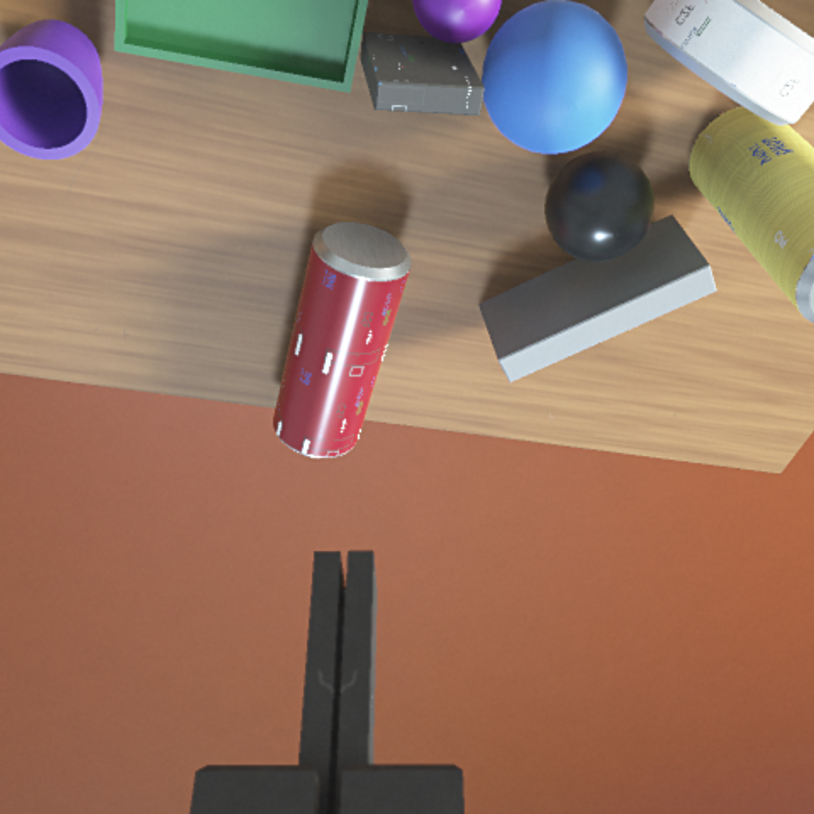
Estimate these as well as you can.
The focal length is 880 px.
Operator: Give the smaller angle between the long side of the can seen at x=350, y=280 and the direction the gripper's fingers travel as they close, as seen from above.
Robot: Approximately 74°.
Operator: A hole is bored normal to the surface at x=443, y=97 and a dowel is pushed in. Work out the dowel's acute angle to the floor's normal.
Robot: Approximately 0°.
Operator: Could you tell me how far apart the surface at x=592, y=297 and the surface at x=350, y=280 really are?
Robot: Approximately 138 millimeters.
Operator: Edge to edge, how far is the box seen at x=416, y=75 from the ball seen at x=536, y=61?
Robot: Approximately 6 millimeters.
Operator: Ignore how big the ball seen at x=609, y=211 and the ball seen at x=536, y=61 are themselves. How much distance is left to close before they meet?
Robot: Approximately 18 millimeters.
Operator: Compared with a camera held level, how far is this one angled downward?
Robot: Approximately 48°.
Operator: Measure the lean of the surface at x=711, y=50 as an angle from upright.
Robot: Approximately 47°.
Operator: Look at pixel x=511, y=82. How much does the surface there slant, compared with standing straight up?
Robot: Approximately 37°.
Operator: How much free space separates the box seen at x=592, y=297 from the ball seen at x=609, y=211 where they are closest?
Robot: Approximately 17 millimeters.
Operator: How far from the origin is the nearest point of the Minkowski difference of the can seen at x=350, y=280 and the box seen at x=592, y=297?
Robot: Approximately 56 millimeters.
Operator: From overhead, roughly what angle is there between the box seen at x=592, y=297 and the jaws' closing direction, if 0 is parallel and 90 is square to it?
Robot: Approximately 24°.
